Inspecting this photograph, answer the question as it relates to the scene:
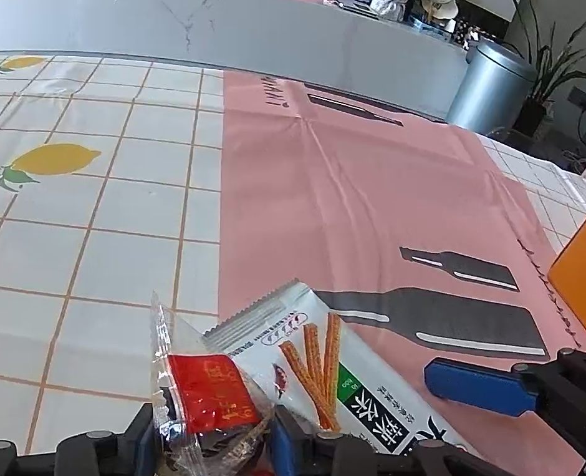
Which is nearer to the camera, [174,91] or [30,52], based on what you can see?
[174,91]

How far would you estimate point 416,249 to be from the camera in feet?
0.943

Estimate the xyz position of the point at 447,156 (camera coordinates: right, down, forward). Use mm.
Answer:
(145, -78, 417)

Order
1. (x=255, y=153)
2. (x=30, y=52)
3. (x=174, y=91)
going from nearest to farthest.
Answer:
(x=255, y=153), (x=174, y=91), (x=30, y=52)

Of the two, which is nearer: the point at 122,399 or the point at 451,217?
the point at 122,399

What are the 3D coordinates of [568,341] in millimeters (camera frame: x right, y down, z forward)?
(191, 61, 272)

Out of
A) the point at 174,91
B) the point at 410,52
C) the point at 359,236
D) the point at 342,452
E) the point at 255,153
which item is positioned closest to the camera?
the point at 342,452

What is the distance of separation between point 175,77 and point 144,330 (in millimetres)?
278

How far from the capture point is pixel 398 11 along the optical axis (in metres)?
1.582

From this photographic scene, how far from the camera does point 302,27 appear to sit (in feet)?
4.844

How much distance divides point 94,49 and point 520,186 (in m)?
1.421

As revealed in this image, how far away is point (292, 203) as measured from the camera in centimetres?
28.3

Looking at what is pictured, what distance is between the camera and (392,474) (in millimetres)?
87

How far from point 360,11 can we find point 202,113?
139.7 cm

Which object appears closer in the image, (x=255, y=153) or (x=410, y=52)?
(x=255, y=153)

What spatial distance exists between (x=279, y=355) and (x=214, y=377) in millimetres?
50

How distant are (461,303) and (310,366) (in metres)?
0.125

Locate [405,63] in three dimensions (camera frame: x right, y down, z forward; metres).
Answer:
(0.426, -0.645, 1.602)

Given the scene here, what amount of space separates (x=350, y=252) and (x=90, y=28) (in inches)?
57.30

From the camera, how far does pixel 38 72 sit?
34.7 centimetres

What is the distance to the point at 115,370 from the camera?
16.6 cm

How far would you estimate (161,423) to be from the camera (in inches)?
4.57

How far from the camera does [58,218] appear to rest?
0.724ft
